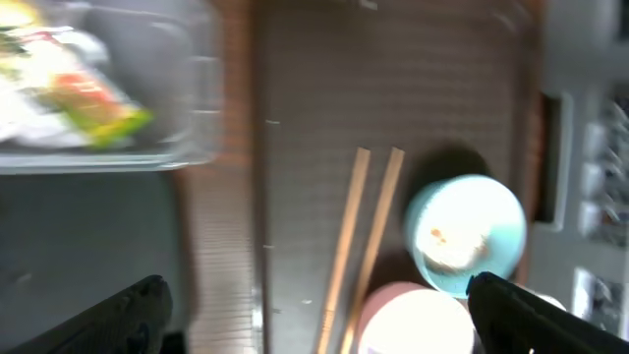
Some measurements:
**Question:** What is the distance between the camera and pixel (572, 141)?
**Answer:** About 33.0 cm.

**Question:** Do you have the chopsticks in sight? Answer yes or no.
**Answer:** yes

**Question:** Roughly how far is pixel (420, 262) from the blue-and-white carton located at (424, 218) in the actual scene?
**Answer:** I can't find the blue-and-white carton in this picture.

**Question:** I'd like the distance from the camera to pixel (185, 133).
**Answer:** Approximately 28.0 cm.

